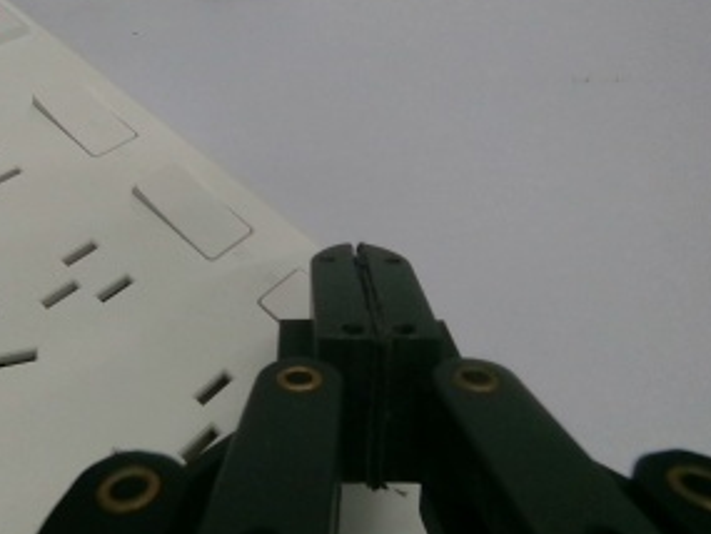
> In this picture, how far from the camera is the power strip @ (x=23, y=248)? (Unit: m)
0.112 m
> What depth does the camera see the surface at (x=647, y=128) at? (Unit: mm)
229 mm
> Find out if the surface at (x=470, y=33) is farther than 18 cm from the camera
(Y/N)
Y
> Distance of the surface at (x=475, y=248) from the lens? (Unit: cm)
17.2 cm
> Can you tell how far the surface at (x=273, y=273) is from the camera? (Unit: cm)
12.2 cm
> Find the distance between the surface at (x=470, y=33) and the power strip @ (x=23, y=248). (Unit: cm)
21.2 cm
